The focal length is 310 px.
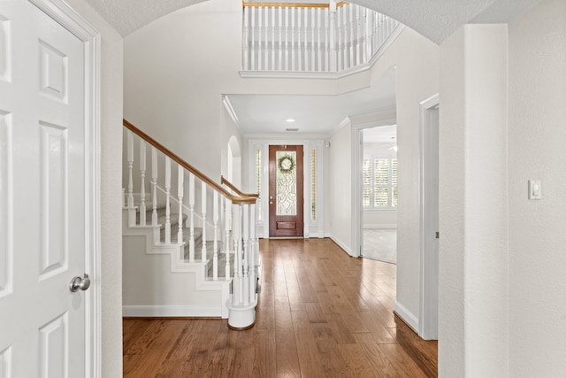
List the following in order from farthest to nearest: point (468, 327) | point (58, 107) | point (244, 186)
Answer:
point (244, 186), point (468, 327), point (58, 107)

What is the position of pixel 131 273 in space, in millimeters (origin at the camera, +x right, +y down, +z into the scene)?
(-1443, 799, 2904)

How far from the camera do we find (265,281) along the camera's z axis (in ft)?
13.3

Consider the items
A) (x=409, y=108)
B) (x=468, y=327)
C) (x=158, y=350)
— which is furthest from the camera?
(x=409, y=108)

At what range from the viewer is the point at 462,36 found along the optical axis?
1.50 metres

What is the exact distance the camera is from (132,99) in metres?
3.87

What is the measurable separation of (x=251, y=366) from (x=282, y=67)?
142 inches

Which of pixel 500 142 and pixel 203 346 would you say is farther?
pixel 203 346

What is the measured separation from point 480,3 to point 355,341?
2357mm

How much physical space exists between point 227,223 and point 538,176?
7.67 feet

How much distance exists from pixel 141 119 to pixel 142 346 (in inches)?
105

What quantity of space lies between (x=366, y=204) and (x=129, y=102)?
23.8 ft

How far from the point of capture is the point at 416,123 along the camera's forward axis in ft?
8.87

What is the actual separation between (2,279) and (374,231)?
857cm

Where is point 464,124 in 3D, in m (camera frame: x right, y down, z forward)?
(0.88, -0.31, 1.48)

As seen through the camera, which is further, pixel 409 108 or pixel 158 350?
pixel 409 108

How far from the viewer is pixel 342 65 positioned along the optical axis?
4.20 m

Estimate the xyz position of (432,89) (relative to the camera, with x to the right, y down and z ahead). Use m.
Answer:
(1.17, -0.77, 2.37)

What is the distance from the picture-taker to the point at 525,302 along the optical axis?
1.48 meters

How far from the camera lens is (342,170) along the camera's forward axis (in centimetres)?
600

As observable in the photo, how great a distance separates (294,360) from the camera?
7.23 ft

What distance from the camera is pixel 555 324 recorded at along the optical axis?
143cm

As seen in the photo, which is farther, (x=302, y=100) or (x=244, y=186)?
(x=244, y=186)
